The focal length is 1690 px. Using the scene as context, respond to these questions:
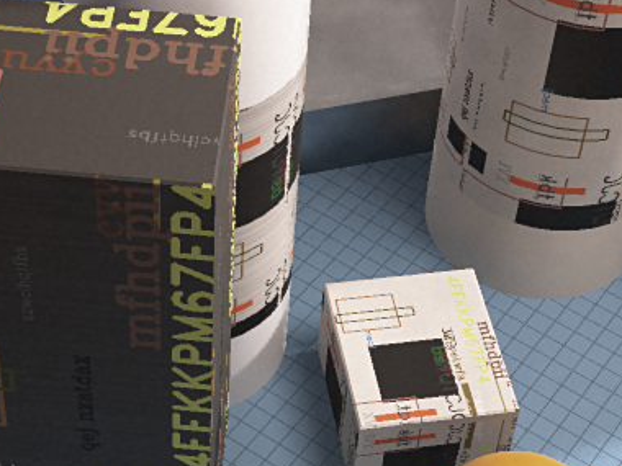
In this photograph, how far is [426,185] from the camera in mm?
700

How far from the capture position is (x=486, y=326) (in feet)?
1.972

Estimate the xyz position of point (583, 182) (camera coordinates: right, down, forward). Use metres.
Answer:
(0.098, -0.018, 0.613)

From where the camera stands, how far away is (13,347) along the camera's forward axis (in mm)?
482

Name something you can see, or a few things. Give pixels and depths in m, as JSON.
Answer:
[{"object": "box", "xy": [100, 277], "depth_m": 0.456}]

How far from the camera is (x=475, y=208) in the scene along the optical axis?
0.641 m

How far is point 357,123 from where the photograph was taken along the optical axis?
68.7 cm

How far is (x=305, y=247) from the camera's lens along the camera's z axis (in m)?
0.673

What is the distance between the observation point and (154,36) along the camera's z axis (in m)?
0.464

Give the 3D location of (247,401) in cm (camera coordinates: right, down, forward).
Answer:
(-2.3, 6.2, 62.1)

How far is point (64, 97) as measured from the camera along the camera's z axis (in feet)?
1.463
